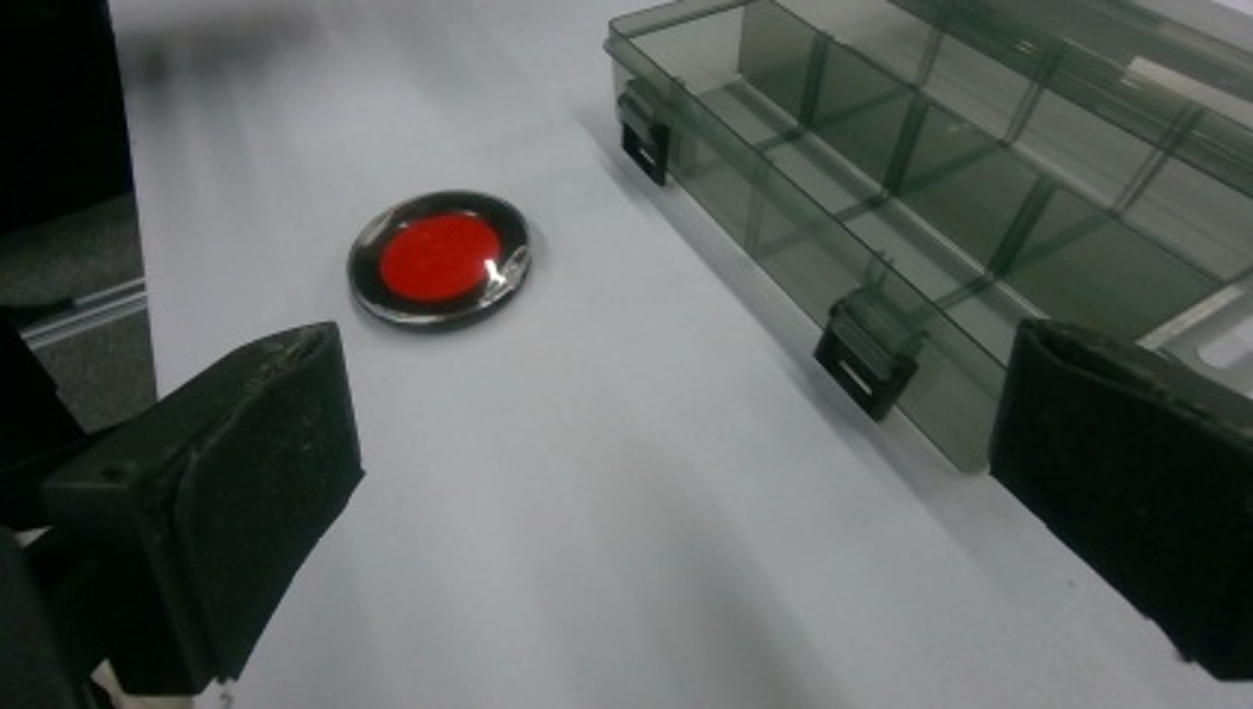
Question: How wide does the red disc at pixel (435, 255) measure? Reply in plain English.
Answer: The real width of the red disc at pixel (435, 255) is roughly 1.6 inches.

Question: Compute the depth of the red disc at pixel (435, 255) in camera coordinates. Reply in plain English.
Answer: The distance from the camera to the red disc at pixel (435, 255) comes out to 8.5 inches.

